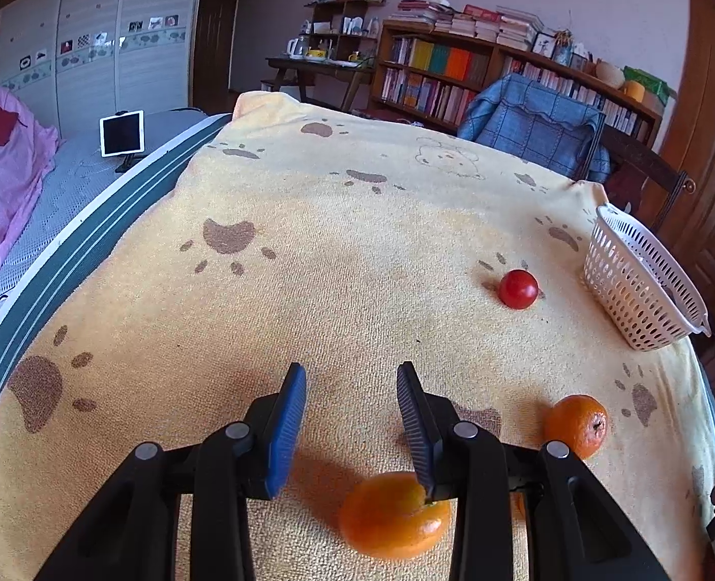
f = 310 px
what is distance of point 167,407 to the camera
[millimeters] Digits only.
121

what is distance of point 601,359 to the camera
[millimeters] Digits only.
196

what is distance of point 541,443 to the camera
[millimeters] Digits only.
142

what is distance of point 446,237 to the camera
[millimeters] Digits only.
260

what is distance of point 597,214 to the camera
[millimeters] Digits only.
226

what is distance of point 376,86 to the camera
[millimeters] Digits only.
1720

